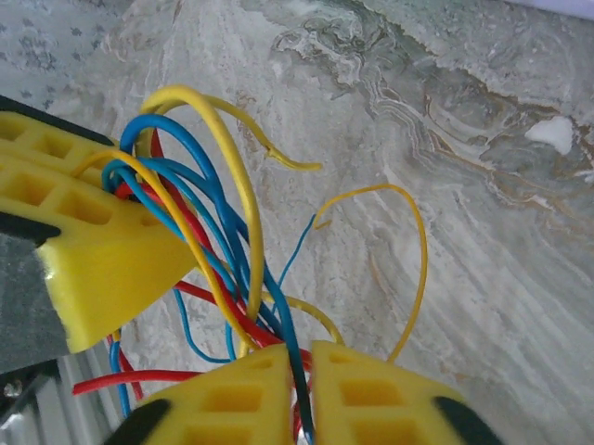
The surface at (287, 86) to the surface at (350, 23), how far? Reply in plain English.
roughly 6.6 cm
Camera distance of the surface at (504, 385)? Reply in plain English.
That's 15.3 cm.
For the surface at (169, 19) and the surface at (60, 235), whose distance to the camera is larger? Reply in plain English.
The surface at (169, 19) lies farther out.
